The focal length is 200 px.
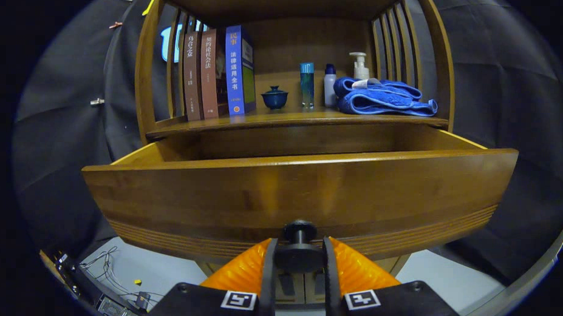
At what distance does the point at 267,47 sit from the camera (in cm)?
53.5

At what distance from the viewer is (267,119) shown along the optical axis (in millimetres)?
291

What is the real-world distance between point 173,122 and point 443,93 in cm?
52.0

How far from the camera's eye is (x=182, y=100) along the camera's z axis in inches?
16.12

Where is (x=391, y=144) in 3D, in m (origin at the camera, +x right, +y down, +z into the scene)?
(0.242, -0.036, 0.392)

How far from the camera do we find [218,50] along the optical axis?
40.1 cm

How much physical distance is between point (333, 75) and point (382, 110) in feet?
0.802

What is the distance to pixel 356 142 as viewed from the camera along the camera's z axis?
1.318 feet

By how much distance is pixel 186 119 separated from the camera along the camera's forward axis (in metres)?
0.427

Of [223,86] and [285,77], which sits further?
[285,77]

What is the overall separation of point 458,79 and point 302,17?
2.327 ft

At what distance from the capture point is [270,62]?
0.553 metres

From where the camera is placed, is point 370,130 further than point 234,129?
Yes

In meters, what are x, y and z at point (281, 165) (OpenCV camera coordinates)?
(0.000, 0.006, 0.137)

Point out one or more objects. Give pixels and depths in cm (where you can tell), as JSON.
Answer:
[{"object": "blue towel", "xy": [385, 99], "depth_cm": 28.5}, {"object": "dark knob", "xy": [299, 241]}, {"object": "small cup", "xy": [274, 97], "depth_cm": 48.3}]

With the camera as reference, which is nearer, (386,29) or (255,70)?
(386,29)

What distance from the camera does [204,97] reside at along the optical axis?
433 millimetres

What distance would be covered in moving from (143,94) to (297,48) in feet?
1.550
